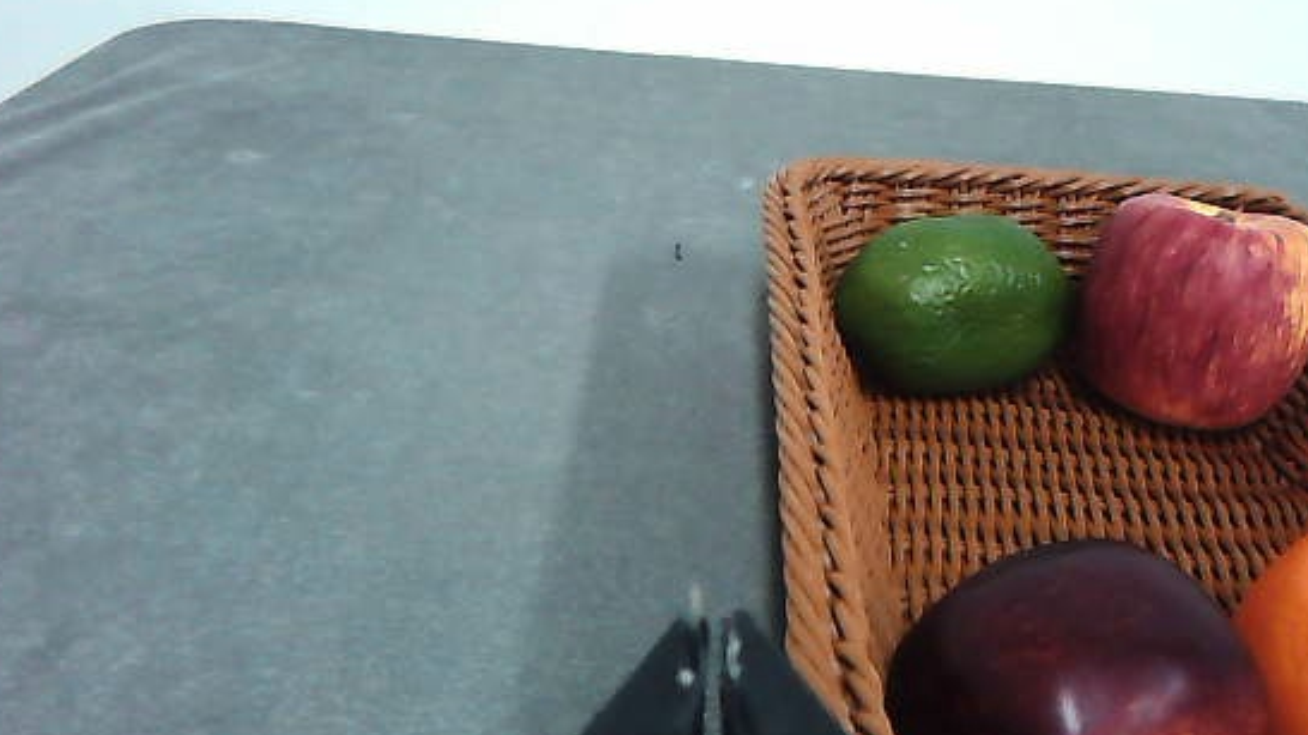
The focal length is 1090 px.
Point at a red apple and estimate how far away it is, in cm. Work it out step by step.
Position in the image: (1201, 293)
Edge pixels: (1179, 425), (1221, 209)
Span in the image = √((1221 − 1179)² + (425 − 209)²) = 220 px
Physical span ≈ 6.6 cm
Depth = focal length × physical span / span in the image = 1090 × 6.6 / 220 = 32.7 cm
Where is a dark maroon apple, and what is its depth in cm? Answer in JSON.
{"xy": [1079, 700], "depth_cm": 18.9}
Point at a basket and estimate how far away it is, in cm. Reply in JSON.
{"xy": [901, 494], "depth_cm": 31.7}
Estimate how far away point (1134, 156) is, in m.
0.610
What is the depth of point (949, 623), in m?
0.214
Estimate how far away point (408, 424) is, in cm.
34.9
